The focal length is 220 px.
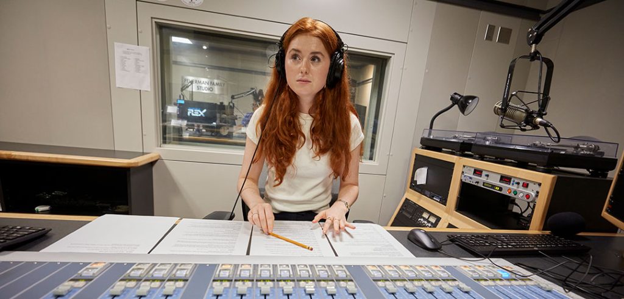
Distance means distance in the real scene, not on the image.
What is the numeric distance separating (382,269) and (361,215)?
1444 mm

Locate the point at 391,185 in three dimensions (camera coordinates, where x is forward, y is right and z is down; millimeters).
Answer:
(1833, 676, 303)

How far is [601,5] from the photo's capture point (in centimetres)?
150

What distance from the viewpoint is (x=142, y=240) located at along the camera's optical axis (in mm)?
531

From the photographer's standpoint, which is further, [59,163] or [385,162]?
[385,162]

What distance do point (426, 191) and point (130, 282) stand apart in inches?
58.2

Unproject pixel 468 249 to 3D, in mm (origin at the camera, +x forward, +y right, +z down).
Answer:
(617, 449, 287)

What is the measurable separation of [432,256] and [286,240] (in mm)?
397

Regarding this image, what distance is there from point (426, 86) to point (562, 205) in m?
1.16

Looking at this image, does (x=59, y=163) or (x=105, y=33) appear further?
(x=105, y=33)

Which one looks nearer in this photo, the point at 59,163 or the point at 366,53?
the point at 59,163

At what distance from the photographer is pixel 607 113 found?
1399mm

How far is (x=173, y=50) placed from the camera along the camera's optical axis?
5.33 ft

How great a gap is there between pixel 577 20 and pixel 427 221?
6.30ft

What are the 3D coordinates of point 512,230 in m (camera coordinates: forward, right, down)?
(0.80, 0.74, 0.30)

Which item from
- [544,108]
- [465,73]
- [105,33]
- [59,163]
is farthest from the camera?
[465,73]

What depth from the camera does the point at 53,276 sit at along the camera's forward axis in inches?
14.8

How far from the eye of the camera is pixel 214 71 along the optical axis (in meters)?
1.69

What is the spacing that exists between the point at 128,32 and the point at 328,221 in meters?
1.81

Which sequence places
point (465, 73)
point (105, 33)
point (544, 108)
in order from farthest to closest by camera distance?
point (465, 73), point (105, 33), point (544, 108)

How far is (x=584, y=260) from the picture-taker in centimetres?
64

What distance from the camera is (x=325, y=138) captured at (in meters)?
0.96

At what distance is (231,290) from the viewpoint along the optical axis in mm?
373
